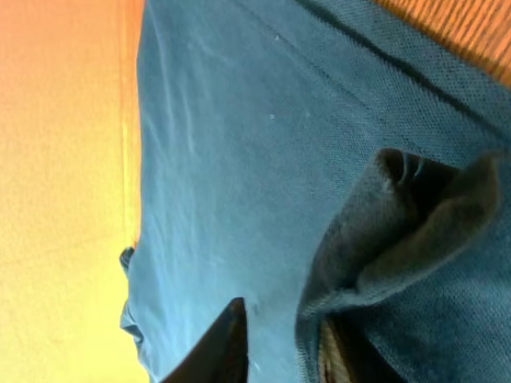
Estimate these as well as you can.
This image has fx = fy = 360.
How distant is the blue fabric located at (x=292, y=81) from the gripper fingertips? I estimate 10.5 centimeters.
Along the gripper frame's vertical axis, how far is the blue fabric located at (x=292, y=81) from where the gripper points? It's 4.6 centimeters up.
